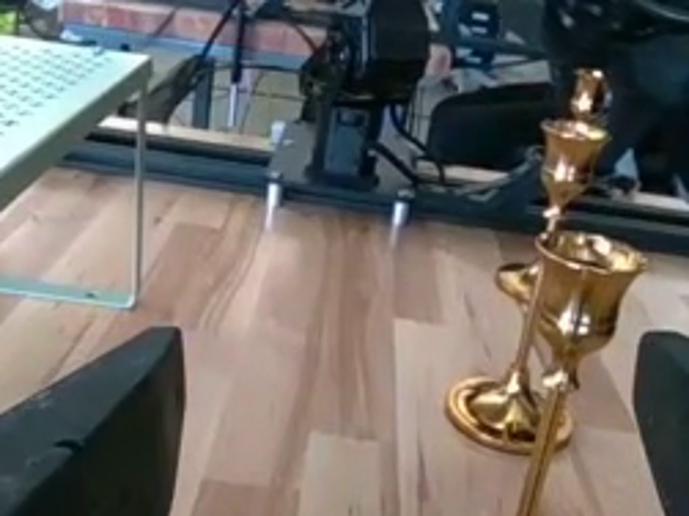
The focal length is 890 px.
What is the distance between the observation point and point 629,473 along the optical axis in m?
0.447

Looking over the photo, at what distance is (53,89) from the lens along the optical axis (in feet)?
1.294

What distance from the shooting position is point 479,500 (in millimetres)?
410

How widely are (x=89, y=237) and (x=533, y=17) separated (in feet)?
1.095

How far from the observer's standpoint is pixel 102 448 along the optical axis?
0.079 meters

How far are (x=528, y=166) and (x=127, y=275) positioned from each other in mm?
364

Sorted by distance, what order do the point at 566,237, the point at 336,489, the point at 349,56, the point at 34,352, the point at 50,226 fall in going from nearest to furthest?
the point at 566,237
the point at 336,489
the point at 34,352
the point at 50,226
the point at 349,56

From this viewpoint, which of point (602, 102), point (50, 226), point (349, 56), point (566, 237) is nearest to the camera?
point (566, 237)

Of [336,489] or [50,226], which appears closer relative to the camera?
[336,489]

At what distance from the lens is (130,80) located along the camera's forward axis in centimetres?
44.6

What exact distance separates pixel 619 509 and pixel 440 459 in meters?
0.085

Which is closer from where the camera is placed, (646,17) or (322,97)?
(646,17)

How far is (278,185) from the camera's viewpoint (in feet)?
2.464

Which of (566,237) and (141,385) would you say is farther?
(566,237)

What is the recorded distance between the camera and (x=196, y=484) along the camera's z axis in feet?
1.283

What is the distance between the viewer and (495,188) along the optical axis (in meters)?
0.772

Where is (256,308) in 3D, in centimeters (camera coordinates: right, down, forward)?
(-5.5, 3.2, 55.9)

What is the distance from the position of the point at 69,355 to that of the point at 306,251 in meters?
0.227

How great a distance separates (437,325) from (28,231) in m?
0.291

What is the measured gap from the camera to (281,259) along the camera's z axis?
64.2cm

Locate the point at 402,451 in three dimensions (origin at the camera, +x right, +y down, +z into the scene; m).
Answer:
(0.028, 0.094, 0.436)

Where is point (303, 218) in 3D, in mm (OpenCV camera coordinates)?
(-34, -33, 722)

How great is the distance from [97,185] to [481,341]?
13.96 inches
